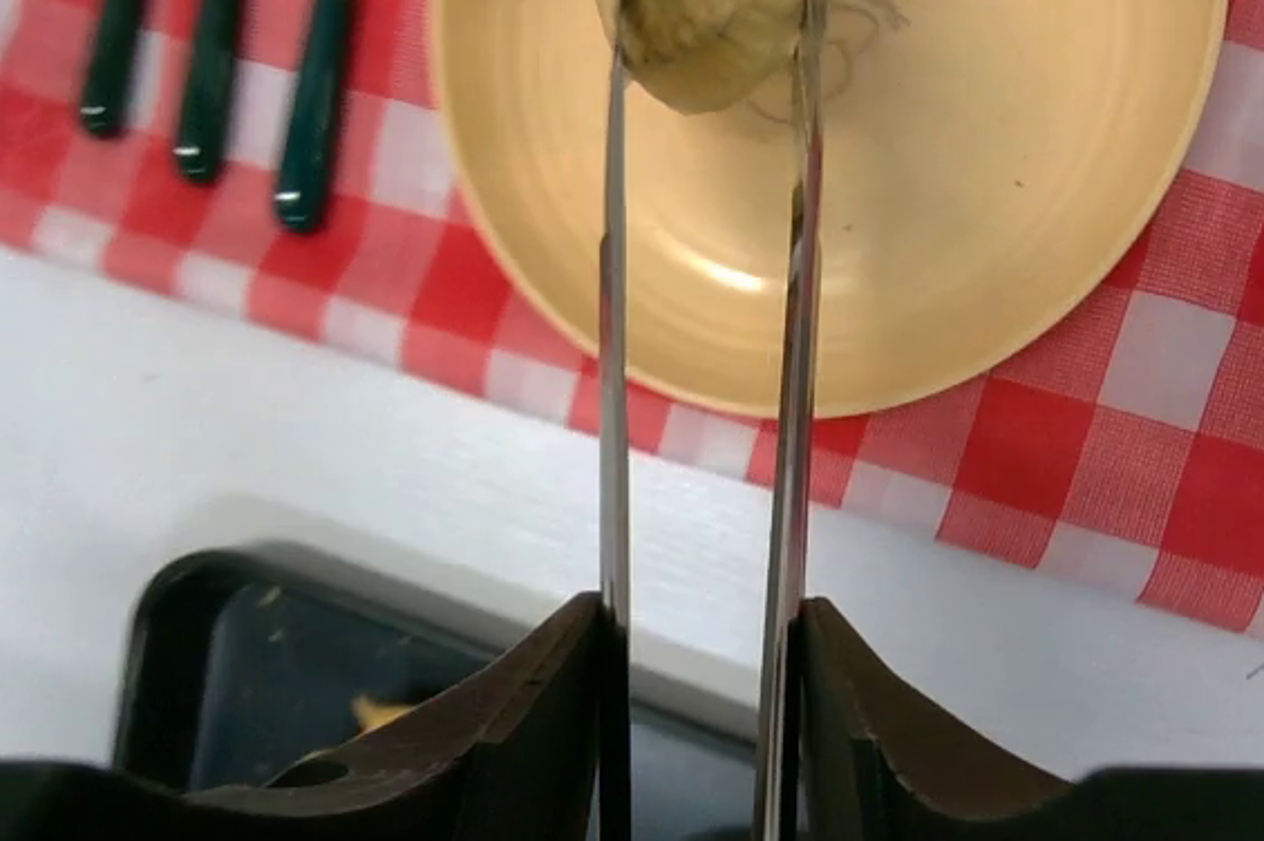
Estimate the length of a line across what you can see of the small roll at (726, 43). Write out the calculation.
Physical size ≈ 3.8 cm
Opposite edges: (620, 43), (795, 43)
Size in pixels = 795 - 620 = 175 px
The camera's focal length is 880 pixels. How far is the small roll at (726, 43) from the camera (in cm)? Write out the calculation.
Distance from the camera = focal length · physical size / size in pixels = 880 · 3.8 / 175 = 19.1 cm
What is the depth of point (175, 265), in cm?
27.8
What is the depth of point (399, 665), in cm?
30.0
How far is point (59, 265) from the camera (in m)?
0.302
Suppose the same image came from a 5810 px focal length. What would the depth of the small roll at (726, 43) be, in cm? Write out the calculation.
Distance from the camera = focal length · physical size / size in pixels = 5810 · 3.8 / 175 = 126.2 cm
